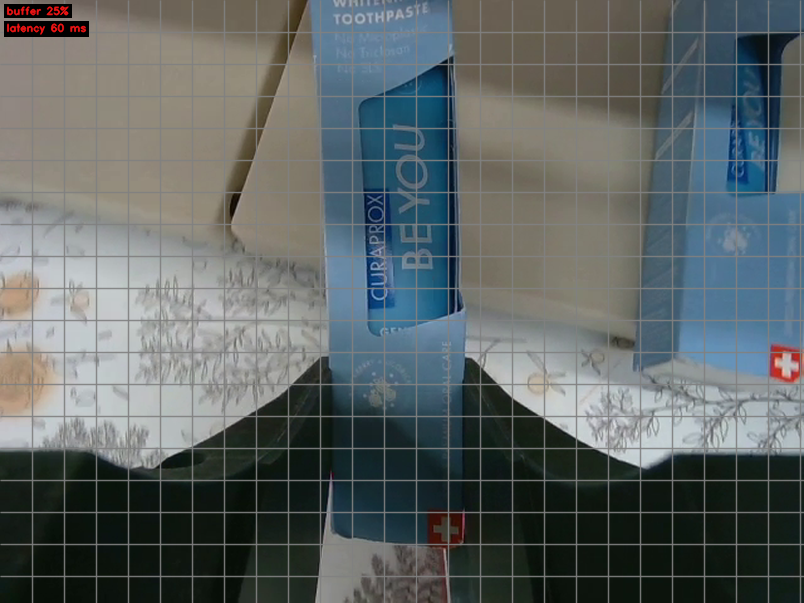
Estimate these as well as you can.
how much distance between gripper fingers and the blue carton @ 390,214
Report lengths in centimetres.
4.8
